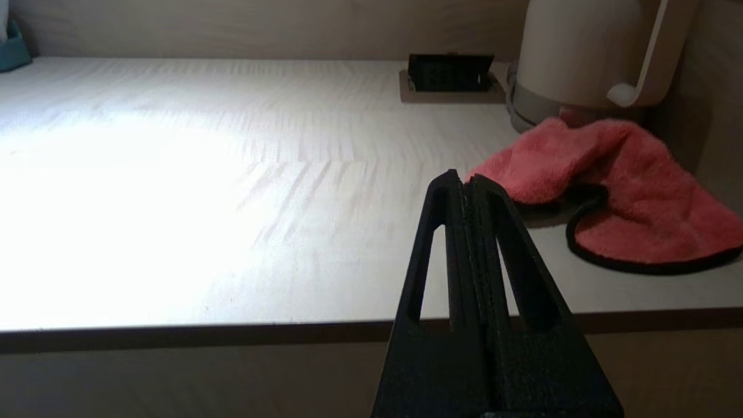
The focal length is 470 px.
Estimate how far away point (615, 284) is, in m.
0.320
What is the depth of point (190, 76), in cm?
62.3
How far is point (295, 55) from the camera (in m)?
0.699
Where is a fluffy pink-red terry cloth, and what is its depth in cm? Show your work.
Location: (650, 226)
Edge pixels: (529, 131), (712, 266)
Size in pixels = √((712 - 529)² + (266 - 131)²) = 227 px
Actual size ≈ 18.1 cm
Distance = focal length × actual size / size in pixels = 470 × 18.1 / 227 = 37.5 cm
